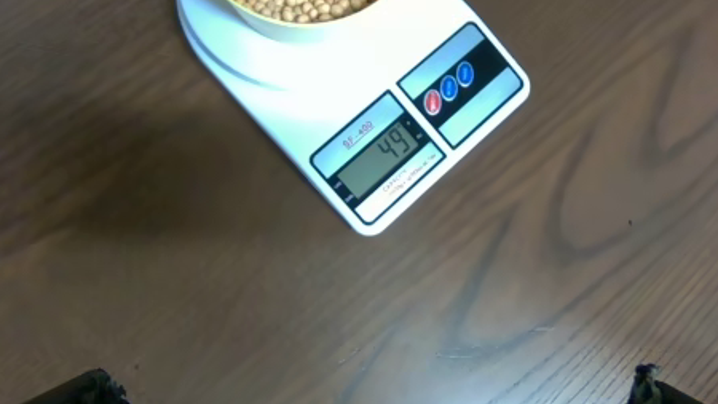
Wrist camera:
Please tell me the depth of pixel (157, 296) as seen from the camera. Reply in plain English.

About 31.7 centimetres from the camera.

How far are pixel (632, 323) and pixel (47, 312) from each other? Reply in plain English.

Around 36.6 centimetres.

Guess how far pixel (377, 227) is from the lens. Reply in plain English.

I'd say 31.7 centimetres.

